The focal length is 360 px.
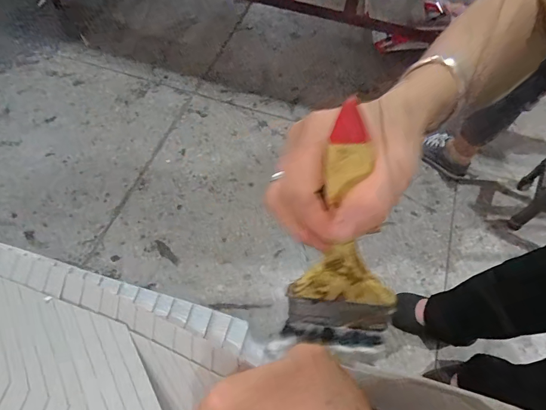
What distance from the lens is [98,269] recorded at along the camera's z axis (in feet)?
3.476

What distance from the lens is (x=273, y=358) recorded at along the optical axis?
27.6 cm

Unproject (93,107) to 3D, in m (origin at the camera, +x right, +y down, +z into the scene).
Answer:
(-0.680, -0.370, 1.380)

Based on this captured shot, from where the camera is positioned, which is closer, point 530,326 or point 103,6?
point 530,326

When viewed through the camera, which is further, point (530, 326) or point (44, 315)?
point (530, 326)

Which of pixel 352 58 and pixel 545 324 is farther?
pixel 352 58

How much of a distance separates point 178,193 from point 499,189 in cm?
107.7

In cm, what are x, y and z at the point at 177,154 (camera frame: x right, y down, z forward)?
(-33.9, -17.9, 128.8)

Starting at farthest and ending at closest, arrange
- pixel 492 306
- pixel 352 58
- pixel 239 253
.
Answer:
1. pixel 352 58
2. pixel 239 253
3. pixel 492 306

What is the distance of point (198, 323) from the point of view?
283 millimetres

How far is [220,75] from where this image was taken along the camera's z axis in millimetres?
1529

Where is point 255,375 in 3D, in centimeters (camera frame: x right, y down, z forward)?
(-0.8, 8.0, 17.0)

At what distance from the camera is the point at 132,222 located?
3.749 ft

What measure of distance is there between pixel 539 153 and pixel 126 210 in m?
1.459

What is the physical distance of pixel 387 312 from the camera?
0.246 metres

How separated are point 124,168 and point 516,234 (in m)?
1.298

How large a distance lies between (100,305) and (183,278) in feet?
2.679

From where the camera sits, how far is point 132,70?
1.544m

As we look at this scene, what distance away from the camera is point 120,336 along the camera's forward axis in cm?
24.0

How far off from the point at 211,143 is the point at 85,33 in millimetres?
899

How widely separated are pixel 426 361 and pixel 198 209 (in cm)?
78.2

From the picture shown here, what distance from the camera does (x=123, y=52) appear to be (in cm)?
167.2

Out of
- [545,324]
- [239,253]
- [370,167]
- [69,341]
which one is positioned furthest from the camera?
[239,253]
